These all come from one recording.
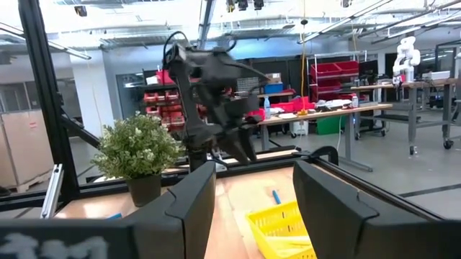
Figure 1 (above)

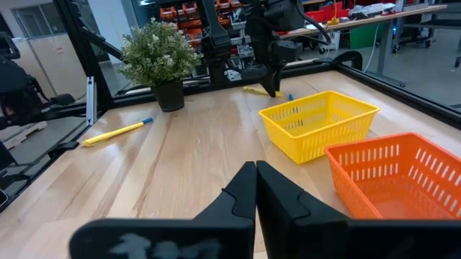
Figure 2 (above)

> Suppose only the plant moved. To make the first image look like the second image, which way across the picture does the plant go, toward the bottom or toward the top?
Toward the top
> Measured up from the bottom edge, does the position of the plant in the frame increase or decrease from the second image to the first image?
Decrease
